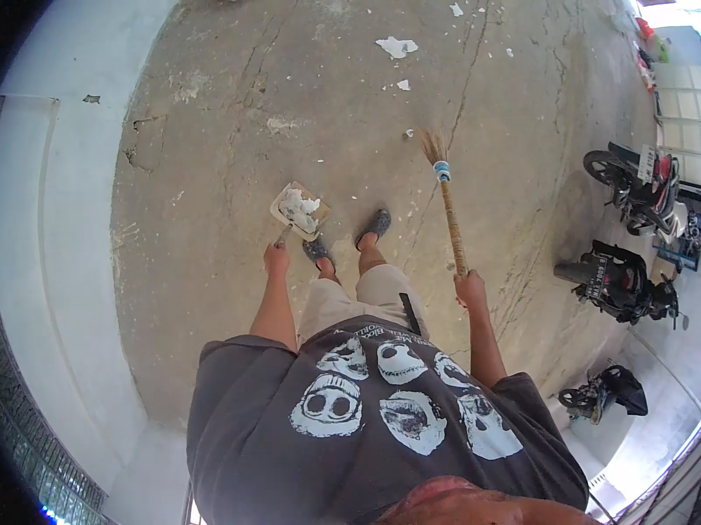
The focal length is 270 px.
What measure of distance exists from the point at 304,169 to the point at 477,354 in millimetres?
1146

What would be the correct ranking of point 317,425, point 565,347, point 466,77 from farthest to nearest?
point 565,347 → point 466,77 → point 317,425

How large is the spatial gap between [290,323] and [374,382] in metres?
0.23

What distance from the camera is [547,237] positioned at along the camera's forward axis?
5.092 ft

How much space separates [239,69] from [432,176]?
48.68 inches

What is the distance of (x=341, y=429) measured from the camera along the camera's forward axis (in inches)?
9.18

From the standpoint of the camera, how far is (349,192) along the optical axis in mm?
1357

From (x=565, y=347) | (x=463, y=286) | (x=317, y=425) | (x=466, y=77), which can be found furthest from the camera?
(x=565, y=347)

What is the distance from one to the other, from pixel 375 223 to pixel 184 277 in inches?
44.96

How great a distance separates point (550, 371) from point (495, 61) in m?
2.72

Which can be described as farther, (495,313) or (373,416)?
(495,313)

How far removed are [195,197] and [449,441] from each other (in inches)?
58.51

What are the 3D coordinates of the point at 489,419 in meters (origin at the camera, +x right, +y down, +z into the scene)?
(0.161, 0.189, 0.249)

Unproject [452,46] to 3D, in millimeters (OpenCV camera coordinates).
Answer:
(566, -1284, 1116)

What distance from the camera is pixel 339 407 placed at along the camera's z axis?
10.41 inches

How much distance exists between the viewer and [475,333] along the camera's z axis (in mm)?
519

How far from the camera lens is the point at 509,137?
51.24 inches

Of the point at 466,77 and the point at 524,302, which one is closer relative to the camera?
the point at 466,77

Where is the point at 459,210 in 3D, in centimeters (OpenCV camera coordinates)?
(61.5, -29.5, 142.0)

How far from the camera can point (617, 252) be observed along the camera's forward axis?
4.278 feet

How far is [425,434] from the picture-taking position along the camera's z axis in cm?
24.6

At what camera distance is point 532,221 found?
4.889ft

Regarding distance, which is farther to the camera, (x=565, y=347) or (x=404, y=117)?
(x=565, y=347)
